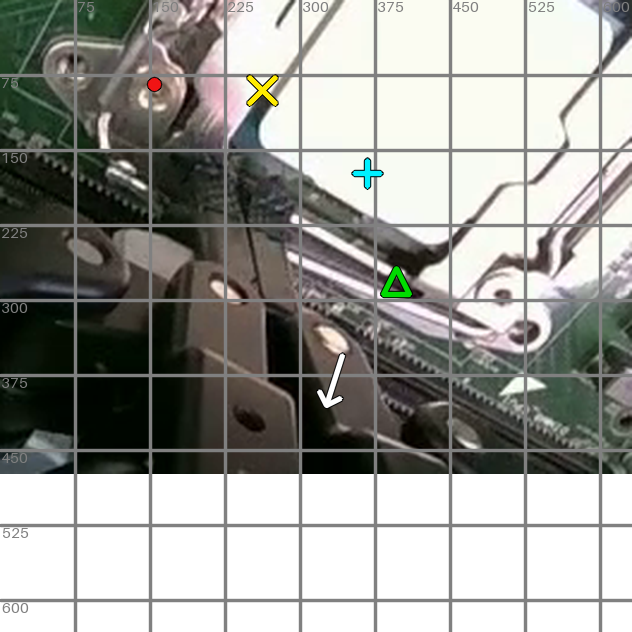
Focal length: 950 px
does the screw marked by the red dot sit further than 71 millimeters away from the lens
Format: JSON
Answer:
{"estimate": true}
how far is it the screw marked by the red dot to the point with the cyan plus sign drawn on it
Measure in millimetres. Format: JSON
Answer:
{"estimate_mm": 36}
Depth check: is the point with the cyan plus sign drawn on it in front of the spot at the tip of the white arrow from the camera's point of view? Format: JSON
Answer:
{"estimate": false}
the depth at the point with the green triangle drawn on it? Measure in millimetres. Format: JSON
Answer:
{"estimate_mm": 168}
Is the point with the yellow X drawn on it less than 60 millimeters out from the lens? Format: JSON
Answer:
{"estimate": false}
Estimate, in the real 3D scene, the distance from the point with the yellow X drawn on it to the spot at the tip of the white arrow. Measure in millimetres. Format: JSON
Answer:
{"estimate_mm": 57}
